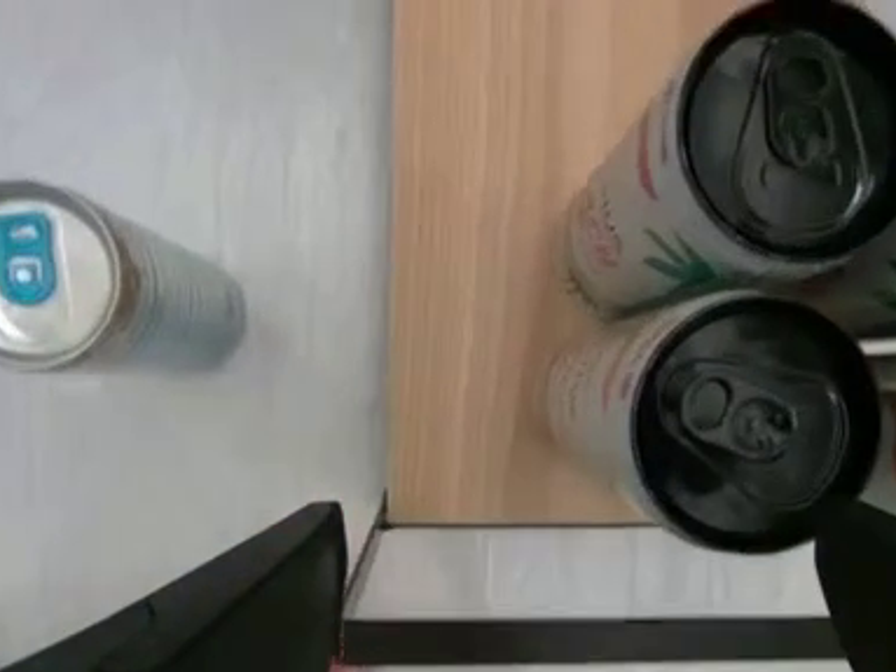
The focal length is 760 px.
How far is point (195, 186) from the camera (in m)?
0.33
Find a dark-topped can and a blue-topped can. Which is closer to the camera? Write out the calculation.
Dark-topped can: at (754, 179), depth ≈ 15.6 cm
Blue-topped can: at (61, 289), depth ≈ 20.5 cm
Comparison: 15.6 < 20.5
Answer: dark-topped can
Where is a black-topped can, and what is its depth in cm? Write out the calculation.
Location: (712, 408)
Edge pixels: (640, 509), (803, 307)
Apparent size = √((803 - 640)² + (509 - 307)²) = 260 px
Actual size ≈ 5.4 cm
Depth = focal length · actual size / apparent size = 760 · 5.4 / 260 = 15.8 cm
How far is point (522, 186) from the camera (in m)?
0.30
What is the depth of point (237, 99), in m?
0.33
